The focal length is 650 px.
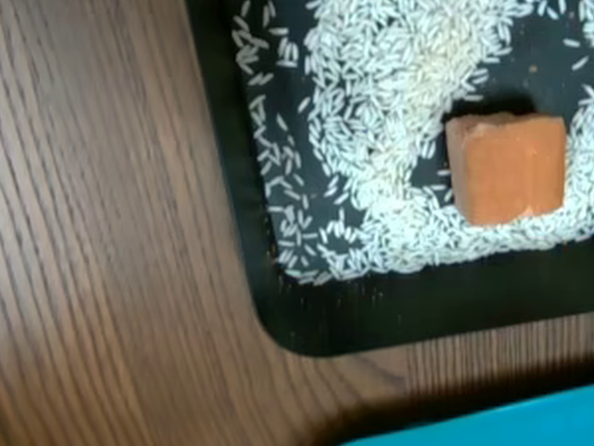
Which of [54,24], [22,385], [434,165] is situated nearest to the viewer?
[54,24]

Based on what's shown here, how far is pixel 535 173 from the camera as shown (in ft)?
0.755

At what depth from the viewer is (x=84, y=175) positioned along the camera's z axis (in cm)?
24.5

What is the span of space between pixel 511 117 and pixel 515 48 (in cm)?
2.7

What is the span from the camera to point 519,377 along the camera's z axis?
0.293 m

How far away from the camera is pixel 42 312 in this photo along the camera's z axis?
26.6 centimetres

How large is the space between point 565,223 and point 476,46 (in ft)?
0.268

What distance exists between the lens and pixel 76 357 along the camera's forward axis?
275 millimetres

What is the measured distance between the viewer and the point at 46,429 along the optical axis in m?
0.288

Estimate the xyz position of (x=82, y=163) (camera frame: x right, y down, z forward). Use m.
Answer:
(-0.082, -0.022, 0.243)

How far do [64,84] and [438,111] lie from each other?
0.137 m

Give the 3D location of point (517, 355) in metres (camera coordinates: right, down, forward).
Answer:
(0.099, 0.060, 0.288)

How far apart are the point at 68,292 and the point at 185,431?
86mm

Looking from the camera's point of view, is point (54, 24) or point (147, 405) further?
point (147, 405)

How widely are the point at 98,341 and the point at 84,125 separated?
0.308ft

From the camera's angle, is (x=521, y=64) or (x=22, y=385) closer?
(x=521, y=64)

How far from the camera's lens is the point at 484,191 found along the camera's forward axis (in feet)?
0.760

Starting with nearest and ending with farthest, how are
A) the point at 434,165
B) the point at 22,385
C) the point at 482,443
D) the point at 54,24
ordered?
the point at 54,24 < the point at 434,165 < the point at 22,385 < the point at 482,443

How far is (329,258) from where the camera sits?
0.859 ft

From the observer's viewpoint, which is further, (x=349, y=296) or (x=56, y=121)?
(x=349, y=296)

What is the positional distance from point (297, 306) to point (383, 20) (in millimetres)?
115

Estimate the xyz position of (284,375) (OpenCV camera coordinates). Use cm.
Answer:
(-0.6, 6.8, 28.5)

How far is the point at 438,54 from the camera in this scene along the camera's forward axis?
23.3cm
